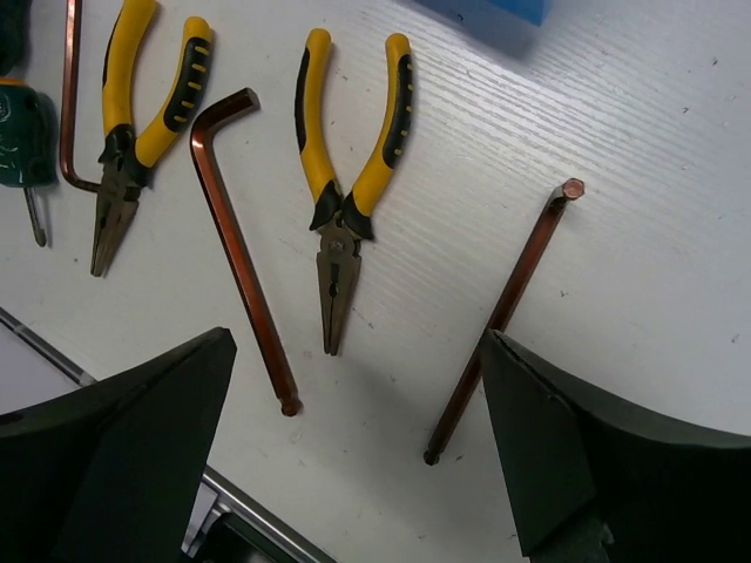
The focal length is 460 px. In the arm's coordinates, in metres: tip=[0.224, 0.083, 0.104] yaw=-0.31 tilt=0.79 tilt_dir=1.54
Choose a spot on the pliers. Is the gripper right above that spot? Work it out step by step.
Pliers: at (340, 217)
Where the gripper would land: (413, 296)
Gap right in the image ≈ -0.036 m
Gap up in the image ≈ 0.040 m
Image right, in the arm's axes = (cos(yaw), sin(yaw)) = (cos(-0.31), sin(-0.31)) = (0.952, -0.305)
Image up, in the arm's axes = (-sin(yaw), cos(yaw)) = (0.305, 0.952)
Move = gap right × image right + gap up × image up = -0.036 × (0.952, -0.305) + 0.040 × (0.305, 0.952) = (-0.022, 0.049) m
New position = tip + move = (0.224, 0.083) + (-0.022, 0.049) = (0.202, 0.132) m
Distance to move = √((-0.022)² + 0.049²) = 0.054 m
Lined up (within 0.02 m)? 0.054 ≥ 0.02, so no
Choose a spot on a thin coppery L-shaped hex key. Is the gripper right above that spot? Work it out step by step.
Thin coppery L-shaped hex key: at (572, 190)
Where the gripper would land: (413, 296)
Gap right in the image ≈ 0.069 m
Gap up in the image ≈ 0.050 m
Image right, in the arm's axes = (cos(yaw), sin(yaw)) = (cos(-0.31), sin(-0.31)) = (0.952, -0.305)
Image up, in the arm's axes = (-sin(yaw), cos(yaw)) = (0.305, 0.952)
Move = gap right × image right + gap up × image up = 0.069 × (0.952, -0.305) + 0.050 × (0.305, 0.952) = (0.081, 0.027) m
New position = tip + move = (0.224, 0.083) + (0.081, 0.027) = (0.305, 0.110) m
Distance to move = √(0.081² + 0.027²) = 0.085 m
Lined up (within 0.02 m)? 0.085 ≥ 0.02, so no
